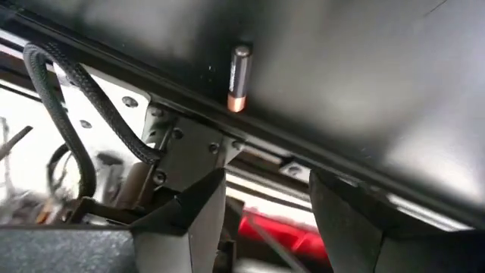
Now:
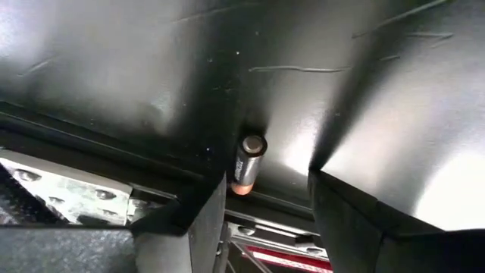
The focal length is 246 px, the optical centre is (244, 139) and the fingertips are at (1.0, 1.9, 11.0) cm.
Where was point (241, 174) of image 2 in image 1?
[234, 83]
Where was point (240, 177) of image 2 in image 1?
[234, 86]
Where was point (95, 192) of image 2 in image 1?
[123, 99]
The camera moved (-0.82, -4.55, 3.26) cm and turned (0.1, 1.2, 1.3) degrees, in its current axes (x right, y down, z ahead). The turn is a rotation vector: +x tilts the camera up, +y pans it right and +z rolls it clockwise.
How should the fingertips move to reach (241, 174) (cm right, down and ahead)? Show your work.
Same point in image 1: (234, 83)
Lens distortion: small
With the camera's turn undone = (234, 83) rotated by (-0.1, -1.2, -1.3) degrees = (228, 84)
Disparity in y = 84 - 174 = -90 px
Pixels from centre = 84 - 139 = -55 px
Depth = (focal length * move down - pixels from centre * move ahead) / disparity = (246 * (-4.55) - (-55) * 3.26) / (-90) = (-1119.3 - (-179.3)) / (-90) = -940 / (-90) = 10.4 cm
Right of the camera = (x - centre x) * depth / focal length = (241 - 244) * 10.4 / 246 = -0.1 cm
Down from the camera = (y - centre y) * depth / focal length = (174 - 139) * 10.4 / 246 = 1.5 cm
Offset = (right, down, depth) - fingertips = (-0.1, 1.5, 10.4) - (1.0, 1.9, 11.0) = (-1.1, -0.4, -0.6) cm
Between the fingers? yes
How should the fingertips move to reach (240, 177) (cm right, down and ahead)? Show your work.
Same point in image 1: (234, 86)
Lens distortion: small
With the camera's turn undone = (234, 86) rotated by (-0.1, -1.2, -1.3) degrees = (228, 87)
Disparity in y = 87 - 177 = -90 px
Pixels from centre = 87 - 139 = -52 px
Depth = (focal length * move down - pixels from centre * move ahead) / disparity = (246 * (-4.55) - (-52) * 3.26) / (-90) = (-1119.3 - (-169.52)) / (-90) = -949.78 / (-90) = 10.6 cm
Right of the camera = (x - centre x) * depth / focal length = (240 - 244) * 10.6 / 246 = -0.2 cm
Down from the camera = (y - centre y) * depth / focal length = (177 - 139) * 10.6 / 246 = 1.6 cm
Offset = (right, down, depth) - fingertips = (-0.2, 1.6, 10.6) - (1.0, 1.9, 11.0) = (-1.2, -0.3, -0.4) cm
Between the fingers? yes
